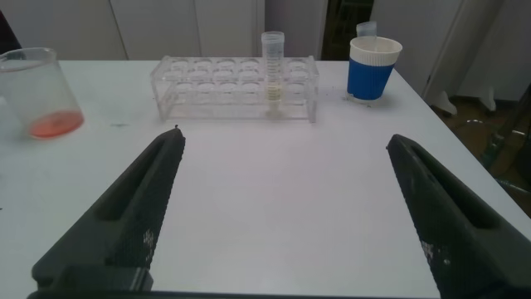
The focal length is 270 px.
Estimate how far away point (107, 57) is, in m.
1.370
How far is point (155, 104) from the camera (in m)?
0.461
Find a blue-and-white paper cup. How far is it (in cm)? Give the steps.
Position in the image: (363, 79)
Edges: (372, 101), (376, 38)
Apparent span = sqrt((376 - 372)^2 + (101 - 38)^2) = 63 px
Real span: about 10.3 cm
Distance from the camera = focal length * real span / apparent span = 270 * 10.3 / 63 = 44.1 cm
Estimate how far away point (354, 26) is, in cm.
258.1
